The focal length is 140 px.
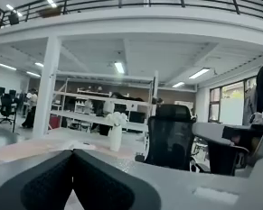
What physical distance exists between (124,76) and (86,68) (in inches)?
149.49

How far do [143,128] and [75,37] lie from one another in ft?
7.114

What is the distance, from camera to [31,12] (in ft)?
8.590

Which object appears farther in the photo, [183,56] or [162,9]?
[183,56]

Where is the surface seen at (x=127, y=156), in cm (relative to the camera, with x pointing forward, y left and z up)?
(89.3, 1.0, -32.6)

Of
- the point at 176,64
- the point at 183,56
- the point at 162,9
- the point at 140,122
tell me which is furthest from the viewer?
the point at 176,64

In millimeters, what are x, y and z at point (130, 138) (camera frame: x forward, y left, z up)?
(3000, 1, -701)

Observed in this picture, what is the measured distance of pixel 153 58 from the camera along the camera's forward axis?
403.2 cm

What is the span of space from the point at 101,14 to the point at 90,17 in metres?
0.219

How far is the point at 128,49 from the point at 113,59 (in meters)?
1.255

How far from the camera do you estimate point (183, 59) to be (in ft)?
13.215

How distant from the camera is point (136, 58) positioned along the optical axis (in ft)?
13.492

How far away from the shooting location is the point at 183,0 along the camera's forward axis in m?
2.406

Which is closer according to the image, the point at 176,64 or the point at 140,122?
the point at 140,122

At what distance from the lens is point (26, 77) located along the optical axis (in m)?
4.360

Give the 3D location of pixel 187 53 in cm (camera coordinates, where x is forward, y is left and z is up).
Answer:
(360.4, -153.0, 126.6)

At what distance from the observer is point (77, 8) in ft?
8.563

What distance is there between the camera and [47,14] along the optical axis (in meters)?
2.515

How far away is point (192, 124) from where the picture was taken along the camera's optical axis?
1.483 meters

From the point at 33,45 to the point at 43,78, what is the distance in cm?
203.8

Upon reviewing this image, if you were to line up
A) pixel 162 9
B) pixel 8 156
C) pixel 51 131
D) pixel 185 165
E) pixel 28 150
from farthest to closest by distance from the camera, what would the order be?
pixel 51 131
pixel 162 9
pixel 185 165
pixel 28 150
pixel 8 156

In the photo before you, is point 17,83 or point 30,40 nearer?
point 30,40

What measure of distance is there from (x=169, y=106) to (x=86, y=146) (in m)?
1.055
